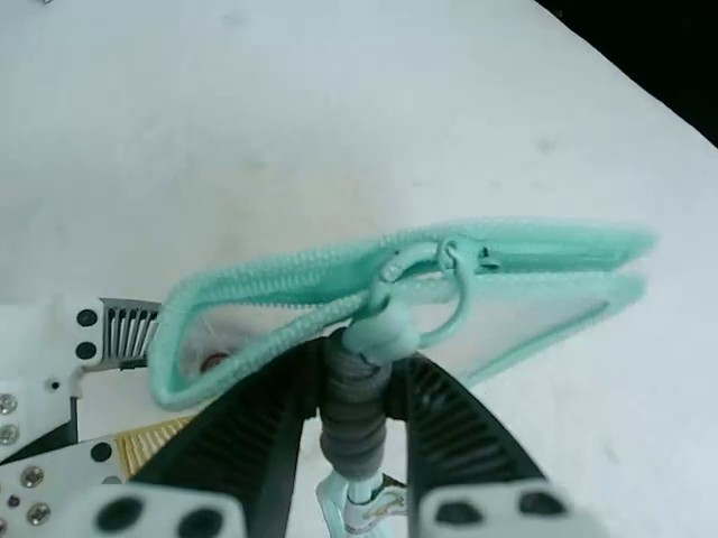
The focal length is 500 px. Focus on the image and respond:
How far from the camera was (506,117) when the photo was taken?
396 mm

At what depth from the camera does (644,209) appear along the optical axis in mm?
395

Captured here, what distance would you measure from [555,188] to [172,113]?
0.941 ft

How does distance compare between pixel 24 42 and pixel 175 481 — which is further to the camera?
pixel 24 42

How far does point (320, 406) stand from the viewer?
0.13 meters

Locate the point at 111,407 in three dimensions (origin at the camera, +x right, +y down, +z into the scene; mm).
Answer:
(-152, 82, 301)

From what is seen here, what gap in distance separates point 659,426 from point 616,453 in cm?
3.9

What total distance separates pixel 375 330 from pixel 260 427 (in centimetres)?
3.2

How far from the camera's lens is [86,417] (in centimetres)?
29.8

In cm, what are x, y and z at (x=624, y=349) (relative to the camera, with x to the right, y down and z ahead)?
(18.5, 5.8, 36.5)

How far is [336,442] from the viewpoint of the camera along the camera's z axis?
0.13m

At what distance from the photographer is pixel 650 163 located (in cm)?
40.6

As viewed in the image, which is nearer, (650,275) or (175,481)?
(175,481)

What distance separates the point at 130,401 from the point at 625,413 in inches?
12.84

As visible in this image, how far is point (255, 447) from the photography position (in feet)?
0.30

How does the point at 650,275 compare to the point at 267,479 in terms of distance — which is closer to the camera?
the point at 267,479

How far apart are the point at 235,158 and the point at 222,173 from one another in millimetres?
14

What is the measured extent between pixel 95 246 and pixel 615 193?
0.38 metres

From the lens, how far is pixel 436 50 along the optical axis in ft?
1.32

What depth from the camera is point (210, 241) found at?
0.34m

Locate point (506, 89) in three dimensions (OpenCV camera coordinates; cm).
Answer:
(11.0, -14.3, 40.2)
